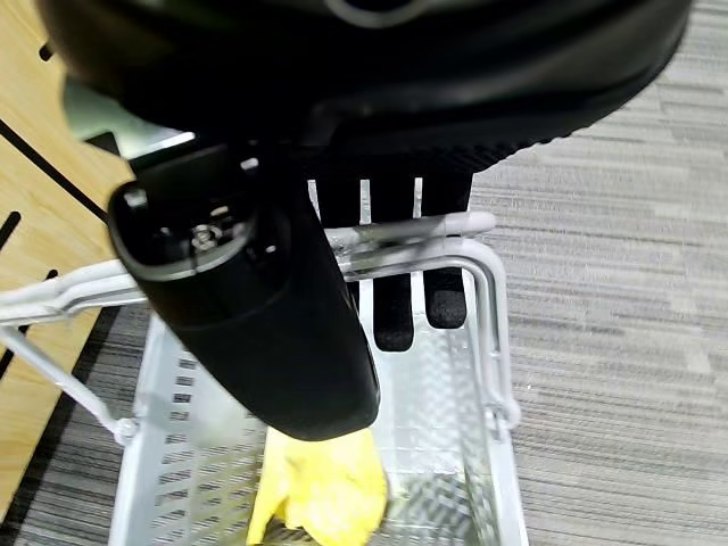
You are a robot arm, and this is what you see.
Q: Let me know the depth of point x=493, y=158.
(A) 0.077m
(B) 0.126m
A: A
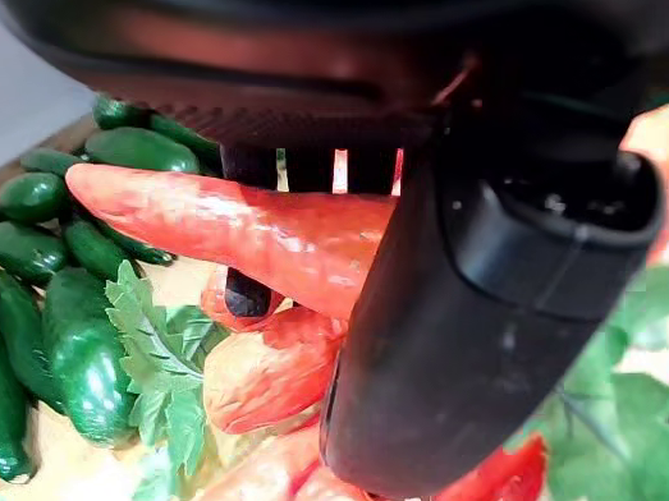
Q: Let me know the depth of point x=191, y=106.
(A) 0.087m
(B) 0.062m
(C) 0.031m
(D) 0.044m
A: B
